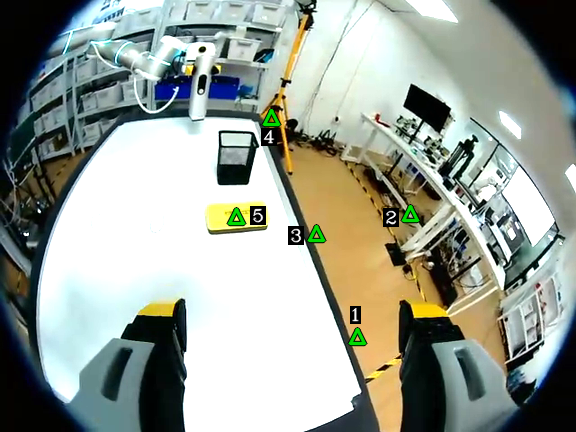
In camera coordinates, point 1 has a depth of 1.0 m.
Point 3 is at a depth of 1.5 m.
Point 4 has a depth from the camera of 1.7 m.
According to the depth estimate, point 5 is 0.3 m from the camera.
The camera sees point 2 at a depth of 1.9 m.
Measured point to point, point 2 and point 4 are 1.9 m apart.
